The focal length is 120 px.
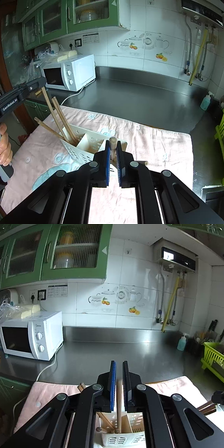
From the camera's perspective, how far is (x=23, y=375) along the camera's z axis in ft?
1.543

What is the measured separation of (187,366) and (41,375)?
36.40 inches

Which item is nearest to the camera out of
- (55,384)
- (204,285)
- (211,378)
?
(55,384)

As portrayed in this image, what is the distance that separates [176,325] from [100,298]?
0.773 m

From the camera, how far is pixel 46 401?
349 millimetres

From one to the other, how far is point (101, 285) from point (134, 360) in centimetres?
61.0

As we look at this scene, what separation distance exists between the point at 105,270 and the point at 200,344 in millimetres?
921

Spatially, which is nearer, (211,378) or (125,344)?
(211,378)

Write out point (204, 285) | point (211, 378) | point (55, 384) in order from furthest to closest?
point (204, 285)
point (211, 378)
point (55, 384)

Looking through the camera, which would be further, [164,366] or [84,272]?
[164,366]

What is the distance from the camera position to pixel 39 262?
44.6cm

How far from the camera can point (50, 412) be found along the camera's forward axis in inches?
2.13

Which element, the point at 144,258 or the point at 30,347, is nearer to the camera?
the point at 30,347

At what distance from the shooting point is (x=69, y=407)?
0.213 ft

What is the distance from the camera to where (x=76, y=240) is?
0.473m

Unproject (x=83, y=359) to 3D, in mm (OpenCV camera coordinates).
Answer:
(-179, 148, 695)

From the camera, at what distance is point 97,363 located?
0.681 m

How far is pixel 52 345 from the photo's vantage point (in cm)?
65.9

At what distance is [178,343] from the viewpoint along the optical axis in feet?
3.187

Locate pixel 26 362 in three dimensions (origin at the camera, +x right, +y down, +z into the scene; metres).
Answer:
(-0.547, 0.166, 0.572)

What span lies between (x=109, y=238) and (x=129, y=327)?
724 mm

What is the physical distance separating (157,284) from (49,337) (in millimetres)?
919

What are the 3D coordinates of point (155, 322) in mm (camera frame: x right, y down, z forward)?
(394, -128, 997)
